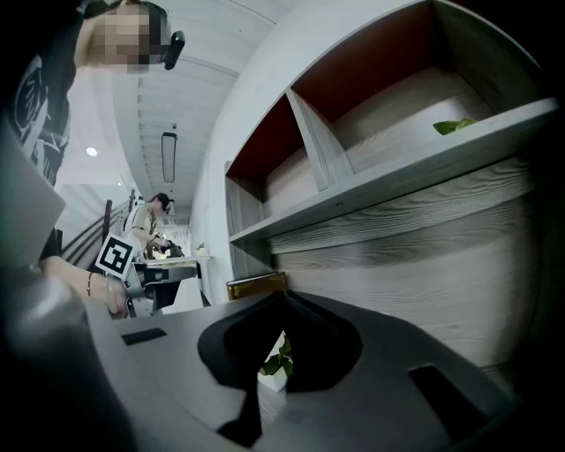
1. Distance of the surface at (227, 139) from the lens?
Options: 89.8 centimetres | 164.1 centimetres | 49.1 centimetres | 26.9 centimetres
89.8 centimetres
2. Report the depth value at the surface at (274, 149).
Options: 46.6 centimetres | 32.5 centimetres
32.5 centimetres
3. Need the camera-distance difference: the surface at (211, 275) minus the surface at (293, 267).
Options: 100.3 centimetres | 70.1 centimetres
100.3 centimetres
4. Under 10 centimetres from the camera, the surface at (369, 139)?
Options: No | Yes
No
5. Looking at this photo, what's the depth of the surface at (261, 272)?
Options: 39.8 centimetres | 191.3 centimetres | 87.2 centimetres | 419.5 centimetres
39.8 centimetres
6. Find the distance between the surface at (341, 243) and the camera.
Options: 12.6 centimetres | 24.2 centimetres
24.2 centimetres
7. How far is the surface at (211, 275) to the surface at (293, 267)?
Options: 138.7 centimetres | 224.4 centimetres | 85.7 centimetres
138.7 centimetres
